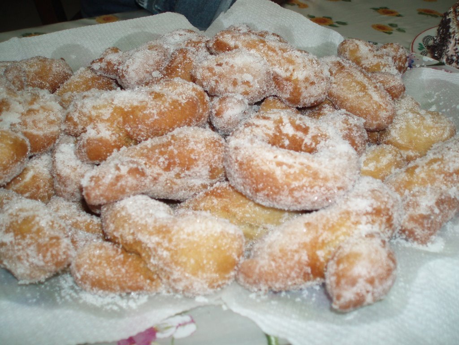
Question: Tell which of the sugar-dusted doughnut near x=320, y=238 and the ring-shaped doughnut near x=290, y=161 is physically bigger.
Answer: The sugar-dusted doughnut.

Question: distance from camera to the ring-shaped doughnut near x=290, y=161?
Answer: ~30.2 cm.

